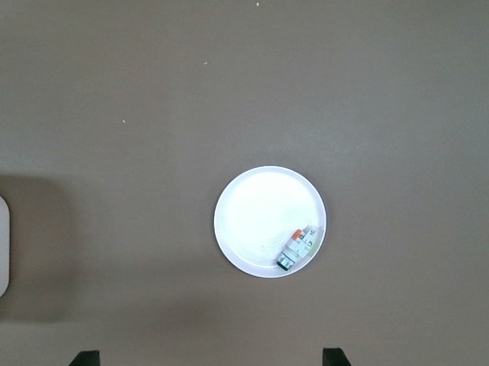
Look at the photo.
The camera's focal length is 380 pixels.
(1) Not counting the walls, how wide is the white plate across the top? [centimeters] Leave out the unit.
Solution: 17.2
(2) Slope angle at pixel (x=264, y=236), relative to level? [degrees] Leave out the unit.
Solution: 1
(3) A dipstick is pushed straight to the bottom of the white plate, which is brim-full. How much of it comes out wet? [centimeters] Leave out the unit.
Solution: 1.5
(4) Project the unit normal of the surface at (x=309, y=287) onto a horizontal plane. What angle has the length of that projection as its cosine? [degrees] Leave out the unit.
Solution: 90
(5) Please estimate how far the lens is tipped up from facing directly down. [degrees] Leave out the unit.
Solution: 2
